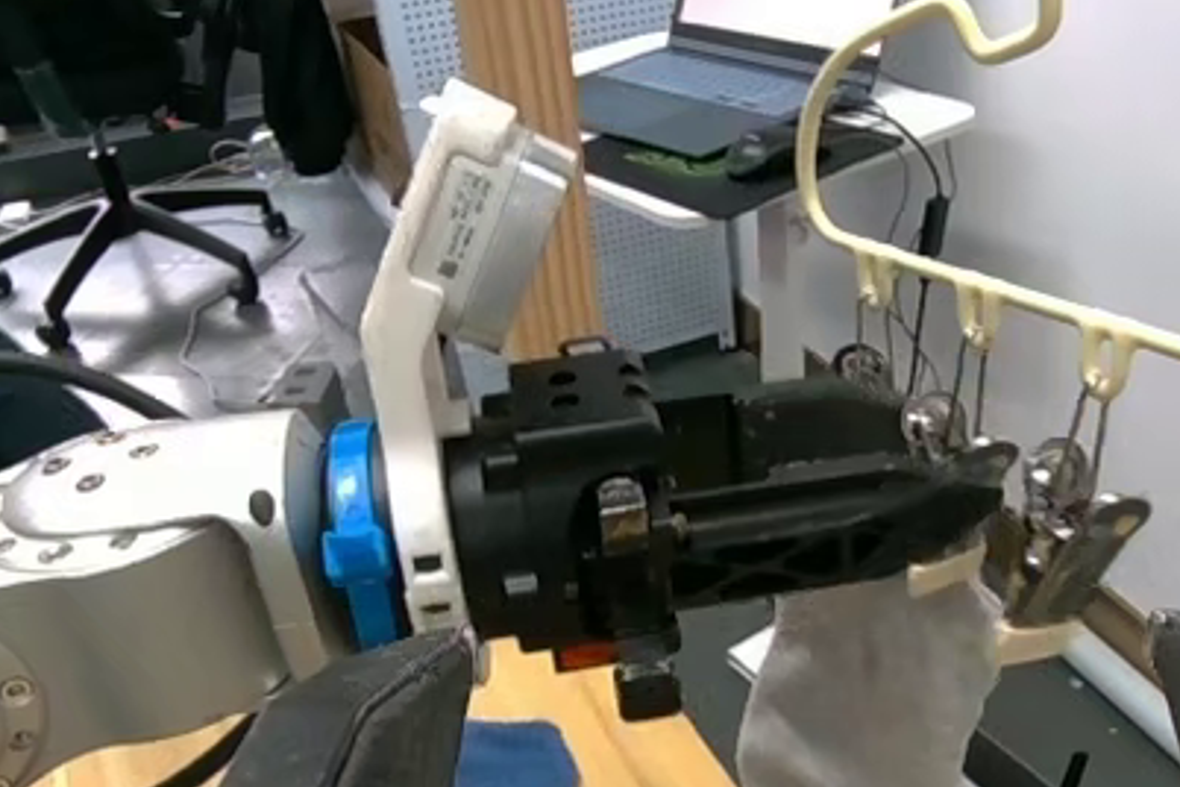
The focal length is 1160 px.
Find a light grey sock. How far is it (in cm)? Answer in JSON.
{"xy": [873, 685], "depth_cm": 28.7}
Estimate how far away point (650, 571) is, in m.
0.22
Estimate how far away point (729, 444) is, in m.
0.26
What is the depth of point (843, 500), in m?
0.23
